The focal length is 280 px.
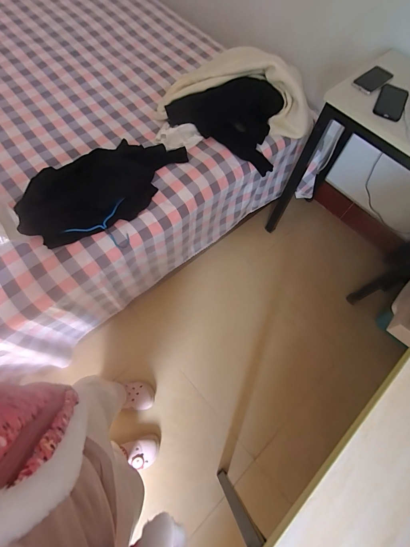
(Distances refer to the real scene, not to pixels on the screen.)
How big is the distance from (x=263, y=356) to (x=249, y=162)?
97.2cm

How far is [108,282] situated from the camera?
0.912 meters

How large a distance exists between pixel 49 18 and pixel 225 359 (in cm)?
181.3

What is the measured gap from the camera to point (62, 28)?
1274mm

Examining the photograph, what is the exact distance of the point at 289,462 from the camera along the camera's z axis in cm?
108.4

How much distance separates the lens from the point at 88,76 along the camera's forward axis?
1.145 meters

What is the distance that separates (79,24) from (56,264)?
4.119 ft

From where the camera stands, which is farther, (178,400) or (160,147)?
(178,400)

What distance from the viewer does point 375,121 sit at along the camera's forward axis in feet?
2.665

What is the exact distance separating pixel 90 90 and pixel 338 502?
1468 millimetres

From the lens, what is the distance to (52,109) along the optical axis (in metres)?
1.060

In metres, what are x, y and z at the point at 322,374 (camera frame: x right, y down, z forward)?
(0.563, 0.485, 1.325)

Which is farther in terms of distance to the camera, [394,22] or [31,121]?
[394,22]

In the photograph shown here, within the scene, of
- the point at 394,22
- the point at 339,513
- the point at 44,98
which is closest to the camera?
the point at 339,513

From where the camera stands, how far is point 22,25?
1255 mm

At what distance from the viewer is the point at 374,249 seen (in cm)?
143.9

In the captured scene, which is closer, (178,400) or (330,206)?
(178,400)

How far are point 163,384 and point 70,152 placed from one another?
1.011 meters

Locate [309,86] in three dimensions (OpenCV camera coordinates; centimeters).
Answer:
(53.9, -96.6, 143.0)

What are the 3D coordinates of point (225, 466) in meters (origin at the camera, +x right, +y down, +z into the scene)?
(0.082, 0.779, 1.117)

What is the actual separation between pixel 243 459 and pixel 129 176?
3.945ft

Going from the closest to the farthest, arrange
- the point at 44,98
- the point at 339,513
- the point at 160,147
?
the point at 339,513, the point at 160,147, the point at 44,98

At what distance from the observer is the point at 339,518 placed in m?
0.437
